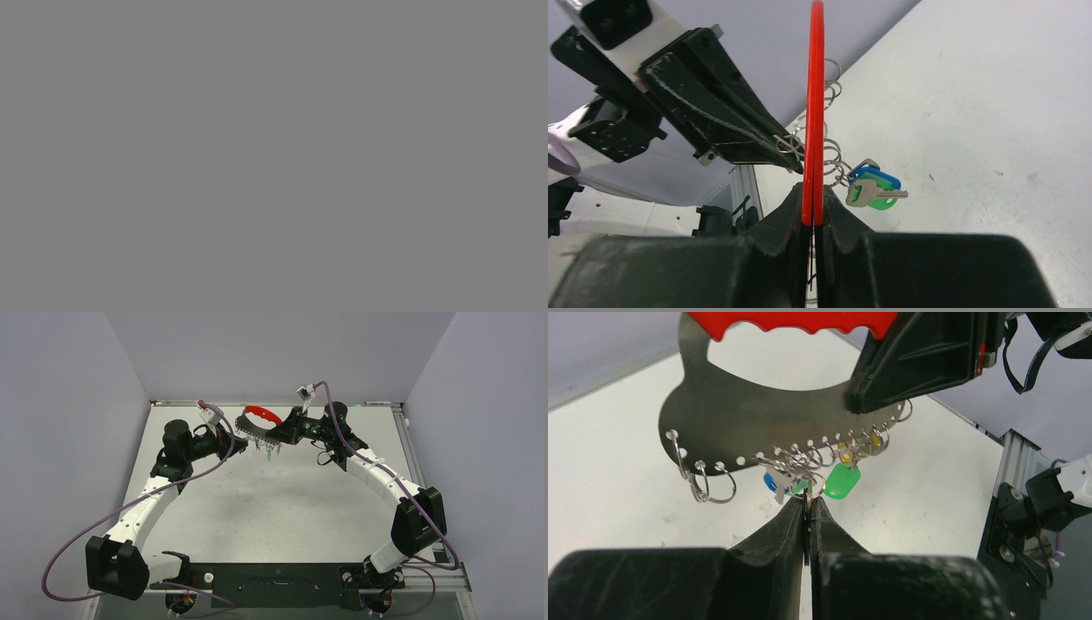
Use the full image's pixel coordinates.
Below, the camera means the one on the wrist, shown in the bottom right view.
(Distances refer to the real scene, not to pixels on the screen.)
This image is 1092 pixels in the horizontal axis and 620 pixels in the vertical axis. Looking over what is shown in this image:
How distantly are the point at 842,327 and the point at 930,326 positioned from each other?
56 millimetres

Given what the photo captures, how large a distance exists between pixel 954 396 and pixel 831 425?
0.74 meters

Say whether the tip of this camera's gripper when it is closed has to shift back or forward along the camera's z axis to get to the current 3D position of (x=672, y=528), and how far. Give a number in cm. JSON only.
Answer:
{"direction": "forward", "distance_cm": 23.4}

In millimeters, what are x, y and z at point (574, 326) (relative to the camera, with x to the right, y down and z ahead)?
(-358, -211, 403)

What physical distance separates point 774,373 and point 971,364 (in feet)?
1.63

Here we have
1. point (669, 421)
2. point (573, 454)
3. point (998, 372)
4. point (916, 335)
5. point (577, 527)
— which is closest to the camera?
point (669, 421)

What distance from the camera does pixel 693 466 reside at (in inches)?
4.77

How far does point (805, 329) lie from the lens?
13.1 centimetres

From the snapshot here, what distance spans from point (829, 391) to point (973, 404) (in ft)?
2.45

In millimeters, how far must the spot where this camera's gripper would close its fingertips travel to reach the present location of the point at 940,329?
127

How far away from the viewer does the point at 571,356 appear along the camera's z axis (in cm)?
42.7

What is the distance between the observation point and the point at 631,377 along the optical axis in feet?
1.63

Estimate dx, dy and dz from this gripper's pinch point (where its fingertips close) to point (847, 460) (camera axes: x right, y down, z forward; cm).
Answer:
(2.4, -2.3, 3.0)

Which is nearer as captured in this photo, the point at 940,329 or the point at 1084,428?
the point at 940,329

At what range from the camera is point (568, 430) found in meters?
0.41

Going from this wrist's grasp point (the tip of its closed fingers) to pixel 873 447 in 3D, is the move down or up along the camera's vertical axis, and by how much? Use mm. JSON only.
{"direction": "up", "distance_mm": 31}

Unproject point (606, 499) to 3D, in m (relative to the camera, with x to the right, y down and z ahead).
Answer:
(-0.294, 0.042, 0.380)

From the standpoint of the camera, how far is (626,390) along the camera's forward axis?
478mm

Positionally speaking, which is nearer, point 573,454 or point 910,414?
point 573,454

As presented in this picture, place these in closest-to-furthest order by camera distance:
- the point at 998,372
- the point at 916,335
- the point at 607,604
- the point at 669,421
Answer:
the point at 607,604 < the point at 669,421 < the point at 916,335 < the point at 998,372

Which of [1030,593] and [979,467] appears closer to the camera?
[1030,593]

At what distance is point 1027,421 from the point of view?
27.83 inches

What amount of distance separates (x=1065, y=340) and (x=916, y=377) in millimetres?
146

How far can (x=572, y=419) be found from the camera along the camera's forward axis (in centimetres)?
42.4

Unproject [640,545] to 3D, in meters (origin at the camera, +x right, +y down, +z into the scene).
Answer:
(-0.234, 0.100, 0.362)

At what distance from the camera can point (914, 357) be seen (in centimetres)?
15.9

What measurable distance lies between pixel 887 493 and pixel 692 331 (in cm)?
46.4
